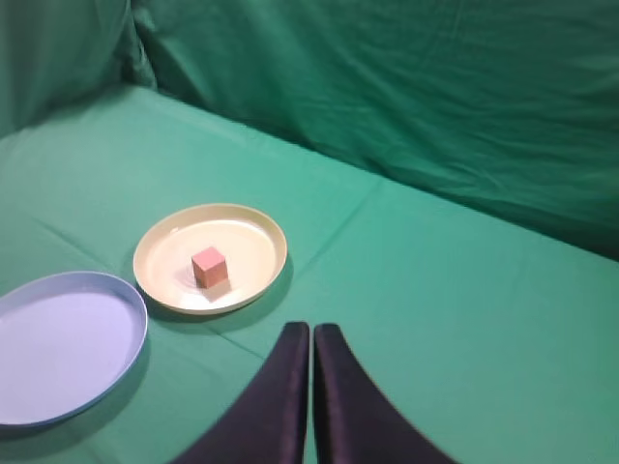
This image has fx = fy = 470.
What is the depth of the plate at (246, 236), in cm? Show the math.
Physical span ≈ 18.4 cm
Edge pixels: (133, 259), (285, 259)
Span in the image = 285 − 133 = 152 px
Distance from the camera = focal length × physical span / span in the image = 470 × 18.4 / 152 = 56.9 cm
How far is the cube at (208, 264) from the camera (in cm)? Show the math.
Physical span ≈ 4.1 cm
Edge pixels: (202, 252), (218, 283)
Span in the image = √((218 − 202)² + (283 − 252)²) = 35 px
Distance from the camera = focal length × physical span / span in the image = 470 × 4.1 / 35 = 55.1 cm
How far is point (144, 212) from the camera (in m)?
0.678
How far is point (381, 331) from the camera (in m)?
0.520
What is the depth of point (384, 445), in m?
0.068
